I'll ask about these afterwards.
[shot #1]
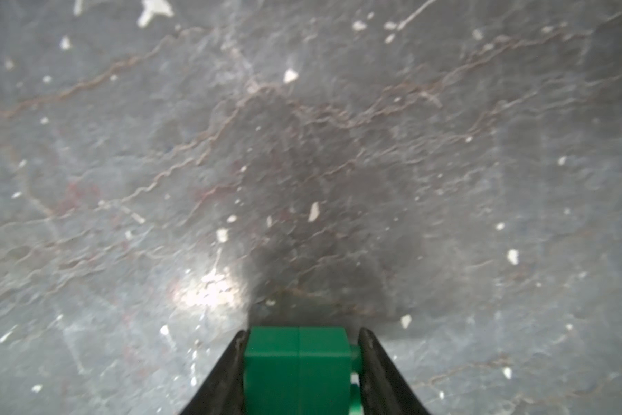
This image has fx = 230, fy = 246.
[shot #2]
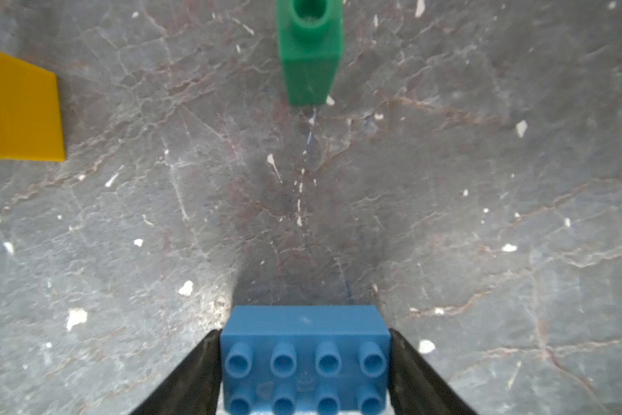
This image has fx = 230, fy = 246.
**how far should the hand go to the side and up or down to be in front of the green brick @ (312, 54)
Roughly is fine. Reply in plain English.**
Depth aside, aligning with the green brick @ (312, 54) needs a move of 0 mm to the right and 93 mm up.

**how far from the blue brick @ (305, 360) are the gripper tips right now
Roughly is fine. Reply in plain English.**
Distance from the fingertips to the blue brick @ (305, 360): 11 mm.

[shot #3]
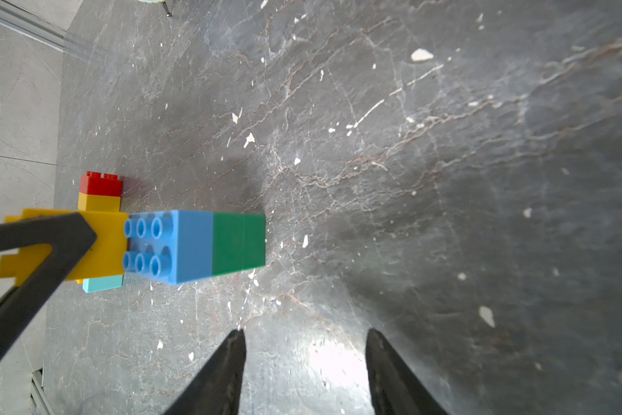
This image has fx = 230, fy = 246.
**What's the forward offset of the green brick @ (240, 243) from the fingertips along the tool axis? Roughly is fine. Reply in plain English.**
For the fingertips to be even with the green brick @ (240, 243), the arm must advance 51 mm.

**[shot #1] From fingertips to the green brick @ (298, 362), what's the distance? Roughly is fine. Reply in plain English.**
The gap between the jaw tips and the green brick @ (298, 362) is about 16 mm.

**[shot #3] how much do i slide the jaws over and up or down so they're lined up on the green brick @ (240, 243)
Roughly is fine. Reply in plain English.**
The gripper is lined up with the green brick @ (240, 243) once it moves 41 mm to the left and 9 mm up.

